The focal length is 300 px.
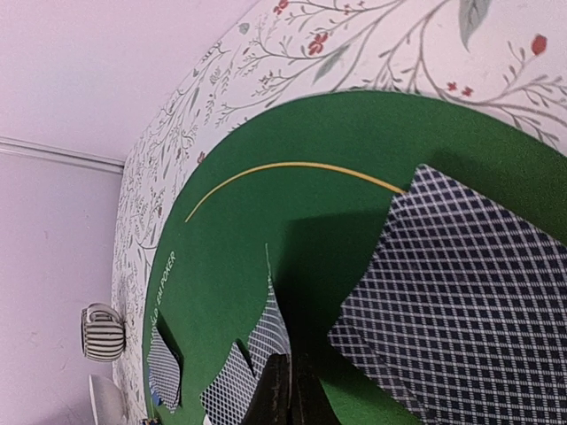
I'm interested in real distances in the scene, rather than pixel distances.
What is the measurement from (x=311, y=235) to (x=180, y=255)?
0.16m

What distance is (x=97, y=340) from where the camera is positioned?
402 mm

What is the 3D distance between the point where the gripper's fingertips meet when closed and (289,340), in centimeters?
4.1

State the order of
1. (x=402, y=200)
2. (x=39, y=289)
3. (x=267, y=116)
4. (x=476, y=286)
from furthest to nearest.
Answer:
(x=39, y=289), (x=267, y=116), (x=402, y=200), (x=476, y=286)

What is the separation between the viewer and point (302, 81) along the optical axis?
158 mm

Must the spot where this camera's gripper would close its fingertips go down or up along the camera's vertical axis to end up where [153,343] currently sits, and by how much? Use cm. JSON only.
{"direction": "down", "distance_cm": 9.1}

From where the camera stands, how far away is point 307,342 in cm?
12.5

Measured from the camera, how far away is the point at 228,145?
0.21 meters

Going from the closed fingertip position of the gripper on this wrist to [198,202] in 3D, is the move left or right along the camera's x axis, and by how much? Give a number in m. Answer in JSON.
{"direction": "left", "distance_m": 0.071}

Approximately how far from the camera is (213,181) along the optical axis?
8.77 inches

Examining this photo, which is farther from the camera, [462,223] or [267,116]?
[267,116]

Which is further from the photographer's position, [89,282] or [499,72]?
[89,282]

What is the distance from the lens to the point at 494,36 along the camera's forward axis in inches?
3.02

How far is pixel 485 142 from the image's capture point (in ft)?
0.26

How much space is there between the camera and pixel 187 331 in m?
0.23

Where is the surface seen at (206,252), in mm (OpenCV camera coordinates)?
(-57, 30, 213)

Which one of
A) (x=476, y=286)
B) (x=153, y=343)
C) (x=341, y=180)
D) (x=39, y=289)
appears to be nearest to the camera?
(x=476, y=286)

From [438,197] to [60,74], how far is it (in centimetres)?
46.3

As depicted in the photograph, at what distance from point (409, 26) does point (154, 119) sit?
1.455 feet

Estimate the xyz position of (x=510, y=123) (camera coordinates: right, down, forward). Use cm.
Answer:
(7.1, -2.7, 7.4)

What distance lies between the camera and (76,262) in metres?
0.61

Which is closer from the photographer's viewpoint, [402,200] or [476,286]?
[476,286]

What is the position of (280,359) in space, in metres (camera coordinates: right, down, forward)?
(-0.001, 0.046, 0.085)

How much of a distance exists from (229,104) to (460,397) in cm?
23.5

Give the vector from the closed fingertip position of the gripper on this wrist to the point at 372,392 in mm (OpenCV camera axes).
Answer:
(31, 15, 2)

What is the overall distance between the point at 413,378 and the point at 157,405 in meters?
0.32

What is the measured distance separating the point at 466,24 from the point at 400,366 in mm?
125
